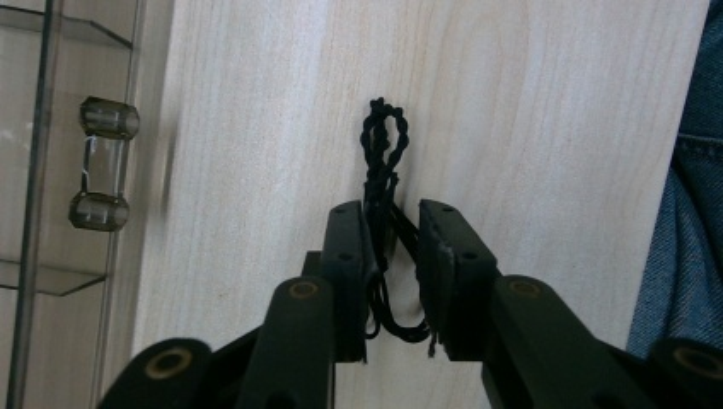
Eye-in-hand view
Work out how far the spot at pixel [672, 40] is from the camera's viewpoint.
10.9 centimeters.
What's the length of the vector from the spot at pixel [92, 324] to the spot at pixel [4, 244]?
3.7 centimeters.
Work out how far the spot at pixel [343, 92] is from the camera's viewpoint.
11.1 centimeters.
